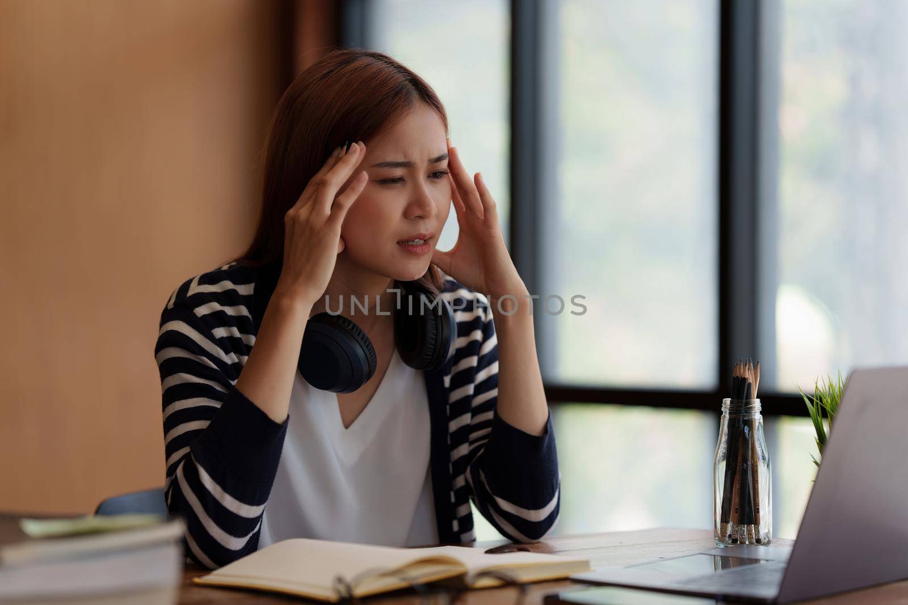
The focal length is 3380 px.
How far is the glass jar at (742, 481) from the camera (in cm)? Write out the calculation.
Opposite edges: (742, 400), (742, 544)
Physical span: about 12.9 cm
Span in pixels = 544 - 400 = 144 px
Distance = focal length * physical span / span in pixels = 3380 * 12.9 / 144 = 302.8 cm
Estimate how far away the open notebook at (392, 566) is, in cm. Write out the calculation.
Opposite edges: (196, 583), (588, 561)
Physical span: about 33.0 cm
Span in pixels = sqrt((588 - 196)^2 + (583 - 561)^2) = 393 px
Distance = focal length * physical span / span in pixels = 3380 * 33.0 / 393 = 283.8 cm
